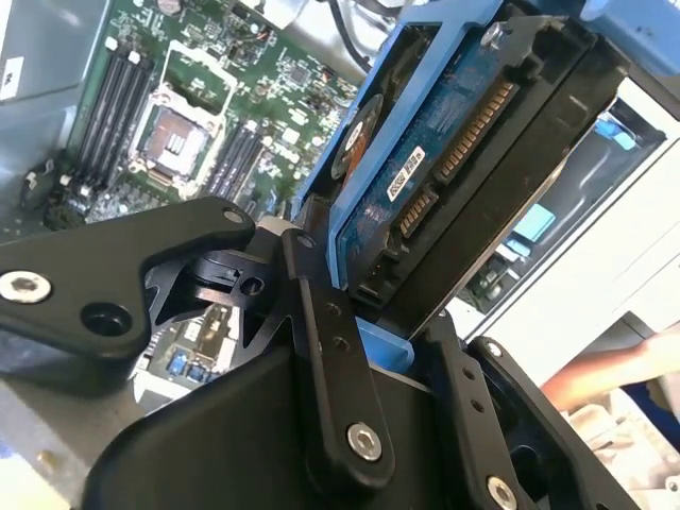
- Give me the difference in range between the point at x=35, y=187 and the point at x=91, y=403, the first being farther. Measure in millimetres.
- Roughly 345 mm.
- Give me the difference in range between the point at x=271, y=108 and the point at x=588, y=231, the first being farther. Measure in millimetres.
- Roughly 93 mm.
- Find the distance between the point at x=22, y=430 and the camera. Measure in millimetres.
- I'd say 61 mm.
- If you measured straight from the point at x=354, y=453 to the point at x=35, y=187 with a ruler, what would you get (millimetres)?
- Roughly 468 mm.
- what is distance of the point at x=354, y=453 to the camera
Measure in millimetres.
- I'd estimate 63 mm.
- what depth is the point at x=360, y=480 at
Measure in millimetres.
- It's 60 mm away.
